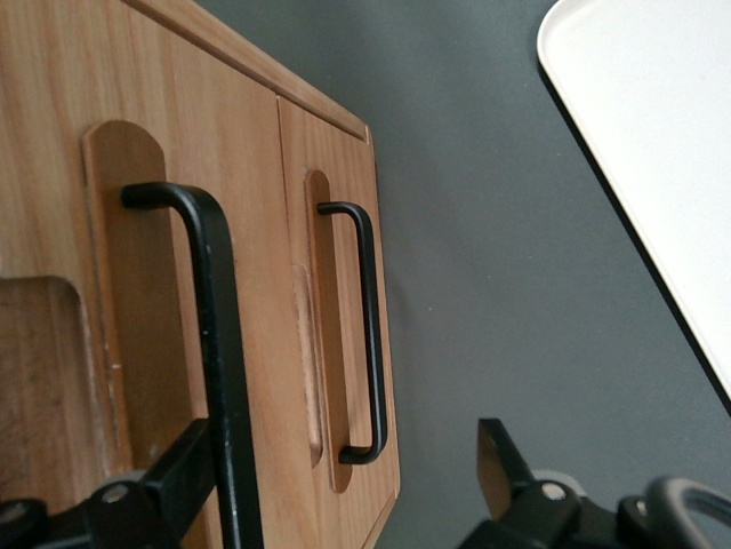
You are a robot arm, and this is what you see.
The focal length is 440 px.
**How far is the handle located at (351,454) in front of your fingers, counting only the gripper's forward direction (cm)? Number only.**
12.4

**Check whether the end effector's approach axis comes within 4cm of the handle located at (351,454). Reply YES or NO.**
NO.

